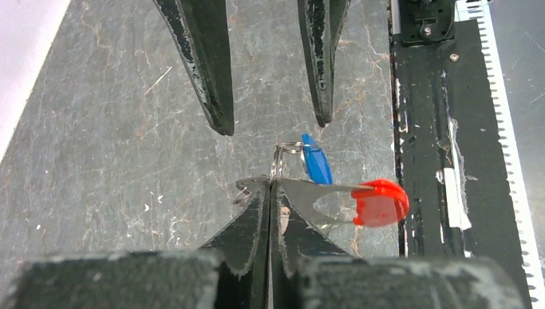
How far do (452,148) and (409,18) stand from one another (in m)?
0.21

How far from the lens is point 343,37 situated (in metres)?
0.52

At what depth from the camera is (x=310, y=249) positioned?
8.1cm

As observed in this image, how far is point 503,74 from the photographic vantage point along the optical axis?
1.402 ft

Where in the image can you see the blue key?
[317,163]

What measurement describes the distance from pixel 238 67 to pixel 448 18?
1.047 ft

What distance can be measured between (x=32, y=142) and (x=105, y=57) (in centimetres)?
21.0

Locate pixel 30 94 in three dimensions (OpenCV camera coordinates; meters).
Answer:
(-0.495, -0.123, 0.700)

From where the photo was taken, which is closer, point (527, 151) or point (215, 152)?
point (527, 151)

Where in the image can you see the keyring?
(281,160)

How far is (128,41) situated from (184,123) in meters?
0.26

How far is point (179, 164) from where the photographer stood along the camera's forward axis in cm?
52.2

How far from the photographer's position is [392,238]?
396 mm

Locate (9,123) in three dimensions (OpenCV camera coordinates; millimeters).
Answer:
(-521, -62, 677)

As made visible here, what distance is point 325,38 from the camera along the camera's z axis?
0.347 ft

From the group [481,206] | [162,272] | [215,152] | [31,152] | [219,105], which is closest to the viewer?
[162,272]

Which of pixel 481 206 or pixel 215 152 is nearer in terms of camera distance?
pixel 481 206

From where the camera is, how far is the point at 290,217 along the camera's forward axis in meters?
0.10

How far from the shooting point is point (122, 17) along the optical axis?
70.9 cm
